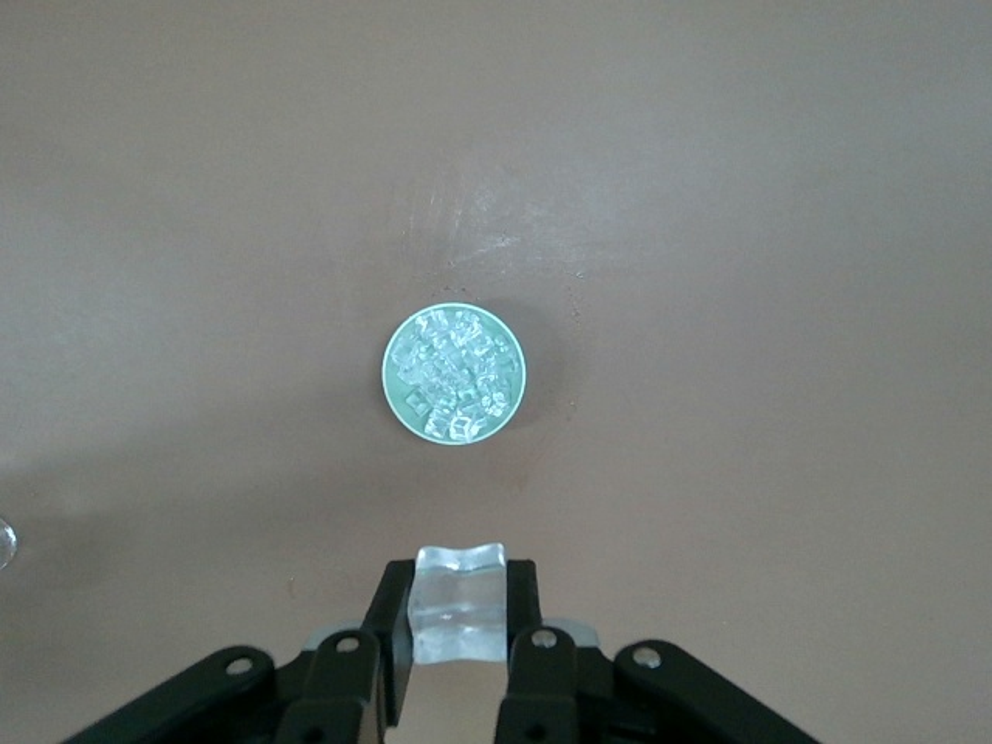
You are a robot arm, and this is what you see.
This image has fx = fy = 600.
[request] Does the bowl at pixel (391, 372) come in narrower than 9 centimeters?
[reply] No.
[request] For the single ice cube at pixel (458, 597) to reach the bowl at pixel (391, 372), which depth direction relative to the camera is needed: farther or closer?
[reply] Farther.
[request] Direction in the image for moving the bowl at pixel (391, 372) to the single ice cube at pixel (458, 597)? Answer up or down.
[reply] Down.
